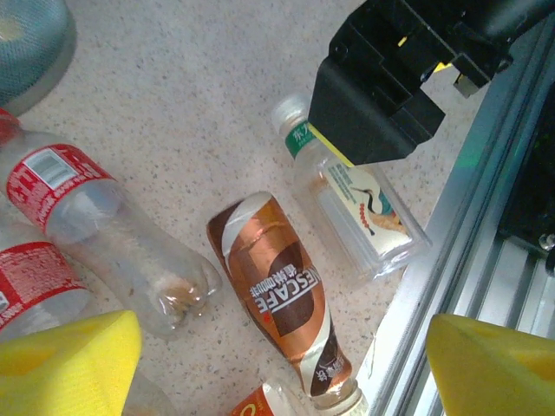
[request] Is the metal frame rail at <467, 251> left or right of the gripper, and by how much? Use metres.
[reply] Approximately 0.16 m right.
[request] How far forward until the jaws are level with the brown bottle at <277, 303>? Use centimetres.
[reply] Something like 9 cm.
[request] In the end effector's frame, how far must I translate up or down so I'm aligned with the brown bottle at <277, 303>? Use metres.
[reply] It's 0.08 m down.
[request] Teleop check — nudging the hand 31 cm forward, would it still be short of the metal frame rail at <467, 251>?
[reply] no
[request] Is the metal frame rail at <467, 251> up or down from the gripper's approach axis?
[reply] It's down.
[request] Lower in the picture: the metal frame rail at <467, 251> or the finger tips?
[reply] The finger tips are lower in the picture.
